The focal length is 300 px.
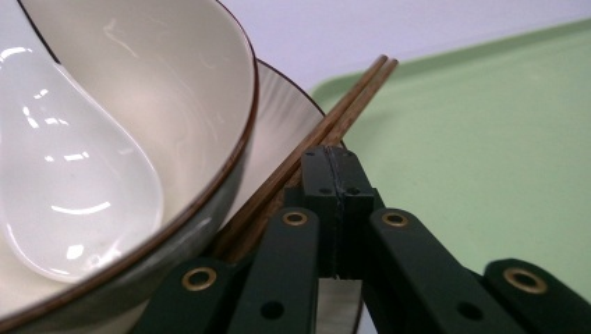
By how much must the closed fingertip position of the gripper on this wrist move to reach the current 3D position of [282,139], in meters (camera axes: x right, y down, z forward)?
(-0.016, -0.020, 0.026)

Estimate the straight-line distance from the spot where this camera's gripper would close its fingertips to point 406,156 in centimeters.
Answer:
7.2

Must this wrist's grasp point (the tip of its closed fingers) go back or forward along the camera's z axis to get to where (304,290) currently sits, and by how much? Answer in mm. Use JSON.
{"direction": "back", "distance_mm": 61}

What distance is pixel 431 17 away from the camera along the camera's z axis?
0.875ft

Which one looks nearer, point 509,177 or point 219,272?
point 219,272

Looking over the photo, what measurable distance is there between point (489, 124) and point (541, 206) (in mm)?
56

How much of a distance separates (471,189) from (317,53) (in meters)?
0.13

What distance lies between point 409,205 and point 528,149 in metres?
0.10

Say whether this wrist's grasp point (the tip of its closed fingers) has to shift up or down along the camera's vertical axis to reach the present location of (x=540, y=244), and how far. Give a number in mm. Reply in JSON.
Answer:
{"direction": "down", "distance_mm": 30}

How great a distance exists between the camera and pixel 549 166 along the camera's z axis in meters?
0.17

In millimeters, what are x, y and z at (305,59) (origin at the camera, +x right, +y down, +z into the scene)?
(7, -74, 206)

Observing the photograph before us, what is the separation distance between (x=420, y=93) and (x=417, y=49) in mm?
61

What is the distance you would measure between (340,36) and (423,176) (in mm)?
129

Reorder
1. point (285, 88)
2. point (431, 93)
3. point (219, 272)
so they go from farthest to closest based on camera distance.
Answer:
point (431, 93)
point (285, 88)
point (219, 272)

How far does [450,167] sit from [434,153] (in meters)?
0.01

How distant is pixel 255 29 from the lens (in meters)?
0.22

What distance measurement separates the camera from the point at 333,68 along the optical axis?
0.667 feet

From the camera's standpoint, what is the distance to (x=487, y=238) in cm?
14.5

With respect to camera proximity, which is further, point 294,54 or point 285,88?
point 294,54

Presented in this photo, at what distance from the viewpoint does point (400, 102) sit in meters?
0.19

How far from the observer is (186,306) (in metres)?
0.05

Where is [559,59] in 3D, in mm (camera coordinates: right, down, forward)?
(209, -86, 238)

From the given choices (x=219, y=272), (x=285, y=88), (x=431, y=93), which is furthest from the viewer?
(x=431, y=93)

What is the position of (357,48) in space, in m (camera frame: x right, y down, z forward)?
(0.045, -0.088, 0.222)

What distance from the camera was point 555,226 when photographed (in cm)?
15.3

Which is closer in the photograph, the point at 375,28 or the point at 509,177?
the point at 509,177

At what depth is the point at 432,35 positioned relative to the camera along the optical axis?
0.25 metres
